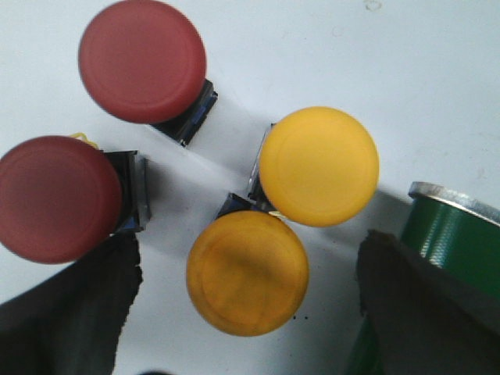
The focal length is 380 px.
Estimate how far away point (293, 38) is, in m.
0.20
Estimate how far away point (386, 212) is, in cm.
19.8
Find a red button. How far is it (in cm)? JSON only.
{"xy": [143, 60], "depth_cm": 11.6}
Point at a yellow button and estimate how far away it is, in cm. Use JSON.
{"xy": [247, 276], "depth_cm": 11.7}
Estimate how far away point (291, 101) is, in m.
0.20
